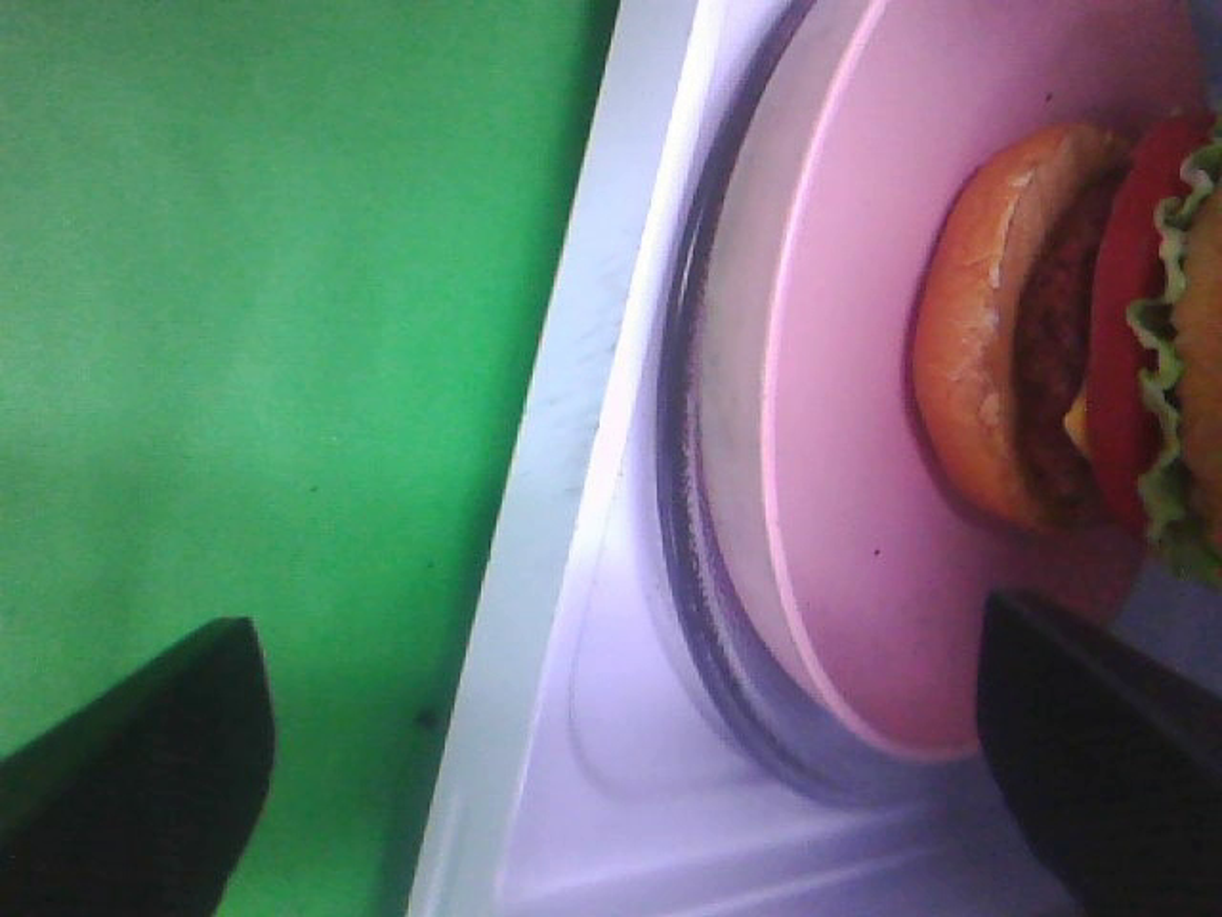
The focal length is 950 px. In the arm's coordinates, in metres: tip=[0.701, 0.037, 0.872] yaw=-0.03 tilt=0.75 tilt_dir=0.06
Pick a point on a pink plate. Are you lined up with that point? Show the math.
Pink plate: at (863, 572)
Spot straight below the gripper: (243, 460)
Offset right in the picture ≈ 0.119 m
Offset up in the picture ≈ -0.037 m
Picture right, in the arm's axes = (cos(yaw), sin(yaw)) = (cos(-0.03), sin(-0.03)) = (1.000, -0.030)
Picture up, in the arm's axes = (-sin(yaw), cos(yaw)) = (0.030, 1.000)
Move = offset right × picture right + offset up × picture up = 0.119 × (1.000, -0.030) + (-0.037) × (0.030, 1.000) = (0.118, -0.041) m
Goal = tip + move = (0.701, 0.037) + (0.118, -0.041) = (0.819, -0.004) m
Length of the move = √(0.118² + (-0.041)²) = 0.125 m
Lined up (within 0.02 m)? 0.125 ≥ 0.02, so no
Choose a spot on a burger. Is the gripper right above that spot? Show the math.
Burger: at (1066, 342)
Spot straight below the gripper: (243, 460)
Offset right in the picture ≈ 0.132 m
Offset up in the picture ≈ 0.023 m
Picture right, in the arm's axes = (cos(yaw), sin(yaw)) = (cos(-0.03), sin(-0.03)) = (1.000, -0.030)
Picture up, in the arm's axes = (-sin(yaw), cos(yaw)) = (0.030, 1.000)
Move = offset right × picture right + offset up × picture up = 0.132 × (1.000, -0.030) + 0.023 × (0.030, 1.000) = (0.133, 0.019) m
Goal = tip + move = (0.701, 0.037) + (0.133, 0.019) = (0.834, 0.056) m
Length of the move = √(0.133² + 0.019²) = 0.134 m
Lined up (within 0.02 m)? 0.134 ≥ 0.02, so no
